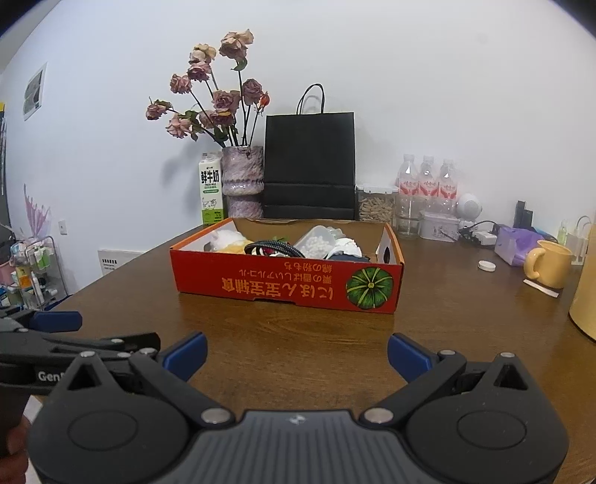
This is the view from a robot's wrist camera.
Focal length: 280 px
Identify the one closer to the camera: the point at (439,120) or the point at (100,310).
point at (100,310)

Identify the one closer to the camera: the point at (215,294) or the point at (482,70).
point at (215,294)

Identify the one closer to the camera: the point at (476,343) or the point at (95,405).
point at (95,405)

The point at (85,328) is how far from the camera? [centimeters] Just the number.
30.6

Judging from the image, how far is the point at (215,294) from the point at (95,405)? [centimeters] Just the number.
35.6

